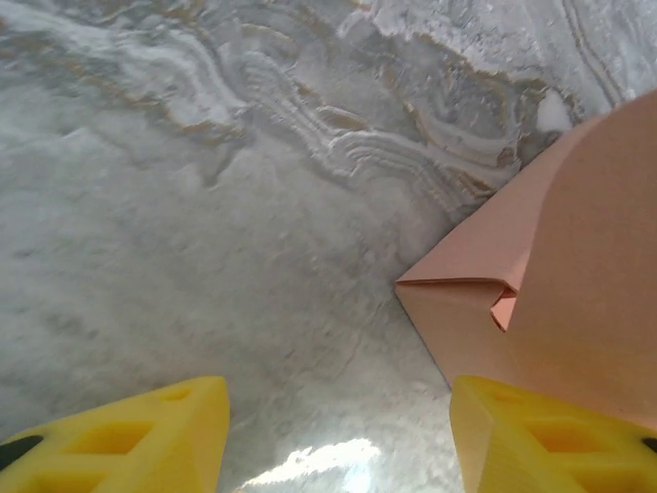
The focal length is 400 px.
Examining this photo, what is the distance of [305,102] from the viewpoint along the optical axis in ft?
0.36

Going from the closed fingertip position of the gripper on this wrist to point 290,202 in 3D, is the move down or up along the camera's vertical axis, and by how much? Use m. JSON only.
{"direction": "up", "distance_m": 0.047}

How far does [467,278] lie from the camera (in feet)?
0.31

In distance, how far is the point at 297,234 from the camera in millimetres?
107

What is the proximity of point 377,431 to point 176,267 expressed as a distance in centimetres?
7.3

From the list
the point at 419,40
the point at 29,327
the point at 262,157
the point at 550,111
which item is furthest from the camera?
the point at 550,111

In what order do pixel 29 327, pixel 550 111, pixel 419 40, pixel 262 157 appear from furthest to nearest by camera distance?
pixel 550 111 > pixel 419 40 > pixel 262 157 > pixel 29 327

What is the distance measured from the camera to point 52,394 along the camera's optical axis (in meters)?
0.08

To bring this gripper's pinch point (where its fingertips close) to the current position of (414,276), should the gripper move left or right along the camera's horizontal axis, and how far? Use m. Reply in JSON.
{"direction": "right", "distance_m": 0.022}

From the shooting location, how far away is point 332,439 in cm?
11.0

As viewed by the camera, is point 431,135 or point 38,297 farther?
point 431,135

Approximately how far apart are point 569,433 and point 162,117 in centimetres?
10.5

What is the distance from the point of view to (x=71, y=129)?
85mm

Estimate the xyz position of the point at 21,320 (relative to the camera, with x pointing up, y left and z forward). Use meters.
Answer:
(-0.015, 0.063, 0.081)

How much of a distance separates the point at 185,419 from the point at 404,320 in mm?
71

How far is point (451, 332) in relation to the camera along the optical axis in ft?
0.35

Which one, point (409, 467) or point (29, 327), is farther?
point (409, 467)

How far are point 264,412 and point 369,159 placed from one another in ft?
0.24

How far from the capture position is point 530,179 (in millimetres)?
128

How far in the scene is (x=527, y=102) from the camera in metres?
0.15

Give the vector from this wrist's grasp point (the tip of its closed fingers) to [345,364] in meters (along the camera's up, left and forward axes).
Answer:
(0.002, -0.002, 0.020)

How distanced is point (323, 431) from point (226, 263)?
0.173 feet

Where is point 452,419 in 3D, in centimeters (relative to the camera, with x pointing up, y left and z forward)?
(-4.0, -2.7, 9.2)

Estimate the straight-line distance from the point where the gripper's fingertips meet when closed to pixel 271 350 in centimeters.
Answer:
2.2

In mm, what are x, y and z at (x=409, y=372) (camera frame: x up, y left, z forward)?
(-38, -23, 122)

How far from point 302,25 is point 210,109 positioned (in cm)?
3.6

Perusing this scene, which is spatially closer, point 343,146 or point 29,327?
point 29,327
